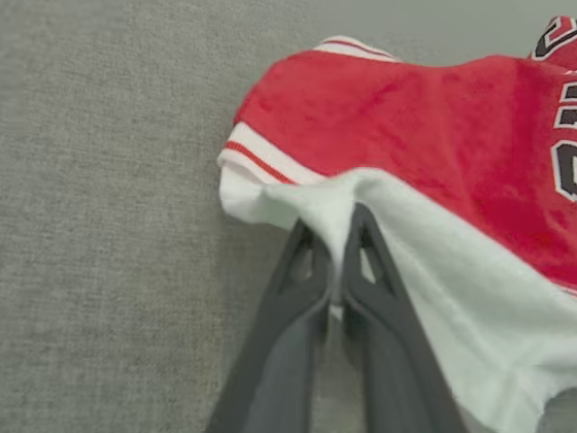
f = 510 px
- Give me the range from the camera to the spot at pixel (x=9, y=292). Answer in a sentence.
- It's about 0.135 metres away.
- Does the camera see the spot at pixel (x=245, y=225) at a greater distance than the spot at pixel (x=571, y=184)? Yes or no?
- no
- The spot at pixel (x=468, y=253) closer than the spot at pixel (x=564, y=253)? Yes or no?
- yes
